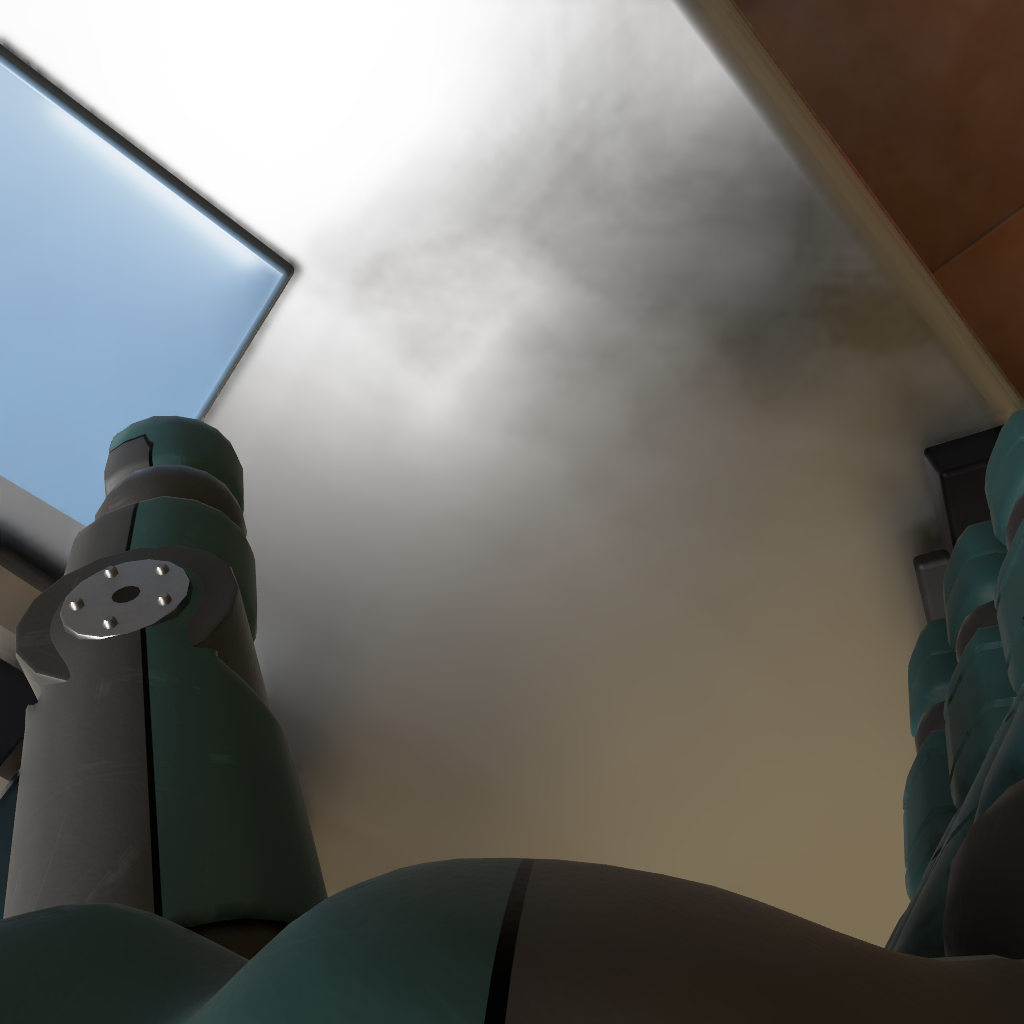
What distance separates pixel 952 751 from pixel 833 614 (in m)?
0.157

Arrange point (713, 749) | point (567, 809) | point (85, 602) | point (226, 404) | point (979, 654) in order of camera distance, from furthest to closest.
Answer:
point (567, 809), point (713, 749), point (226, 404), point (979, 654), point (85, 602)

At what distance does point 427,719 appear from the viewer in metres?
0.347

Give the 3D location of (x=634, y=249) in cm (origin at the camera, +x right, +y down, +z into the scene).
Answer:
(3.6, -7.7, 22.4)

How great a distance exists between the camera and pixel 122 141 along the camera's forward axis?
219 millimetres

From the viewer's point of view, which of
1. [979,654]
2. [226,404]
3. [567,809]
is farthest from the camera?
[567,809]

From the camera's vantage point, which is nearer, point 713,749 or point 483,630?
point 483,630

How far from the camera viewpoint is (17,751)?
1.182 ft

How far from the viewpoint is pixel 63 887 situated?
7.9 cm

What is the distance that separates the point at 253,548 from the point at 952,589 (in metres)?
0.240

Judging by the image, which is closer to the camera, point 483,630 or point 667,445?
point 667,445

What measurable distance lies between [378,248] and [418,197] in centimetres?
2.0

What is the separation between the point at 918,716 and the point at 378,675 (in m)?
0.221

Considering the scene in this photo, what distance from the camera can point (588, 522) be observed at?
278 mm

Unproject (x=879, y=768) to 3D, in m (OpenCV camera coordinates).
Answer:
(0.160, 0.112, 0.333)

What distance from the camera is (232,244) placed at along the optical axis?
0.228 m

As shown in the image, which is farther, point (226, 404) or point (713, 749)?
point (713, 749)

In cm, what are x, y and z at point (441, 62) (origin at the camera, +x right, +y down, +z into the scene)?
(-1.9, -11.9, 20.3)

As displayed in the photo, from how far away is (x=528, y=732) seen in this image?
344mm

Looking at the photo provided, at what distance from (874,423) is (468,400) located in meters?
0.132

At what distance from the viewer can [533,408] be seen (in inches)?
10.05

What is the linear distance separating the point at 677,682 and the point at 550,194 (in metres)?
0.198

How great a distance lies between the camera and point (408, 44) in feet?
0.660
